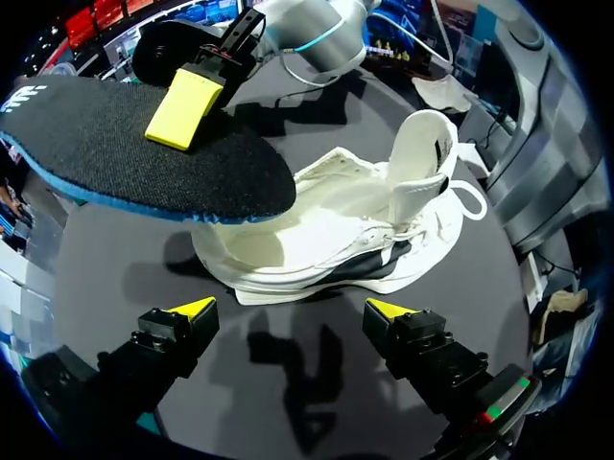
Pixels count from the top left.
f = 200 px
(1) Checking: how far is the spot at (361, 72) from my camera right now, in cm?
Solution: 51.5 cm.
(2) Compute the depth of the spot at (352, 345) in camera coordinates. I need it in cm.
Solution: Estimated at 18.0 cm.
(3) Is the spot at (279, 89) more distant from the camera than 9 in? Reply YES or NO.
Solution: YES.
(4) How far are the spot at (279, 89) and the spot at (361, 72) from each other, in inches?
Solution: Best guess: 12.8 in.
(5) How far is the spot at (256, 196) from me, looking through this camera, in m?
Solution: That's 0.089 m.
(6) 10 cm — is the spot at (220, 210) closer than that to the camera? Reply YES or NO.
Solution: YES.
